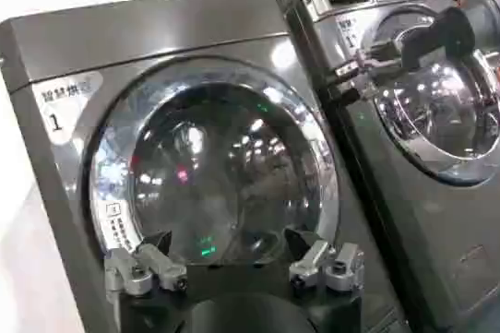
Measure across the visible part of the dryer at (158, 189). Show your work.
Real size ≈ 62.2 cm
Edge pixels: (51, 224), (328, 135)
Apparent size = √((328 - 51)² + (224 - 135)²) = 291 px
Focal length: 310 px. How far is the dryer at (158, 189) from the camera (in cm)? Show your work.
Depth = focal length × real size / apparent size = 310 × 62.2 / 291 = 66.3 cm
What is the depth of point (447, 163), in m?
0.875
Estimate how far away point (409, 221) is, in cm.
79.0
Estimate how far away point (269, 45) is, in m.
0.768
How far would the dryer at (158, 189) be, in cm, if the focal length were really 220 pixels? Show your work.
Depth = focal length × real size / apparent size = 220 × 62.2 / 291 = 47.0 cm
